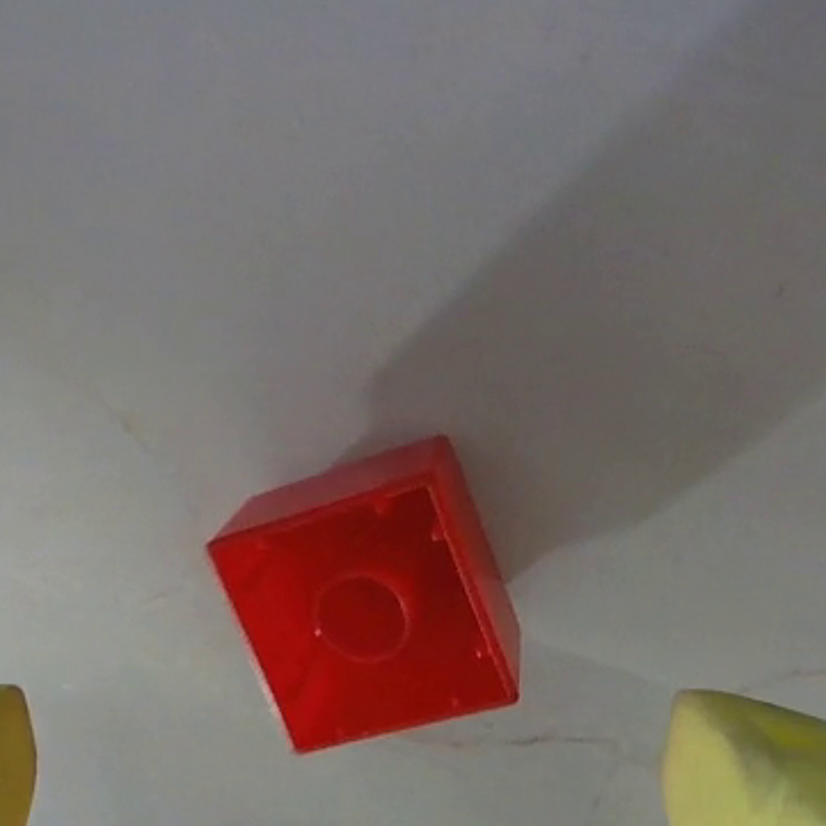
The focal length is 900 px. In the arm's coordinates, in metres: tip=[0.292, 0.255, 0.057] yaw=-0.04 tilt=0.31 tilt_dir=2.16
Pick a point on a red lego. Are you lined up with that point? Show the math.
Red lego: pixel (358, 570)
Where the gripper would land: (380, 637)
Gap right in the picture ≈ -0.003 m
Gap up in the picture ≈ 0.010 m
Picture right, in the arm's axes = (cos(yaw), sin(yaw)) = (cos(-0.04), sin(-0.04)) = (0.999, -0.040)
Picture up, in the arm's axes = (-sin(yaw), cos(yaw)) = (0.040, 0.999)
Move = gap right * picture right + gap up * picture up = -0.003 * (0.999, -0.040) + 0.010 * (0.040, 0.999) = (-0.003, 0.010) m
New position = tip + move = (0.292, 0.255) + (-0.003, 0.010) = (0.289, 0.265) m
Distance to move = sqrt((-0.003)^2 + 0.010^2) = 0.010 m
Lined up (within 0.02 m)? 0.010 < 0.02, so yes
